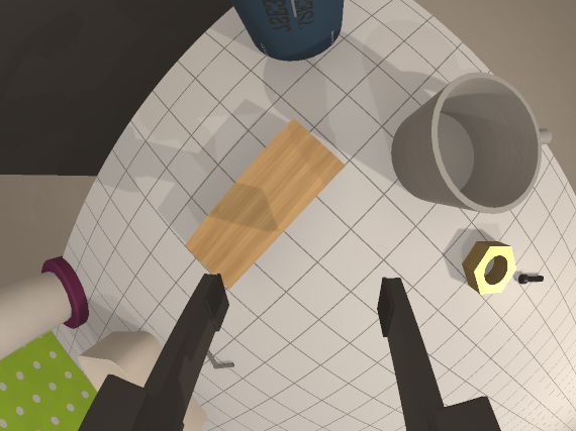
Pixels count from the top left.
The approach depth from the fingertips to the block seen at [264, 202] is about 5.7 centimeters.
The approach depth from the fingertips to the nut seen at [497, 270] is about 5.8 centimeters.
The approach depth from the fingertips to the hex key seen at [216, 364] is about 3.5 centimeters.
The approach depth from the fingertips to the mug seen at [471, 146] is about 9.6 centimeters.
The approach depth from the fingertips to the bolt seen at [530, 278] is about 5.4 centimeters.
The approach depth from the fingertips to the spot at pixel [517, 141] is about 4.3 centimeters.
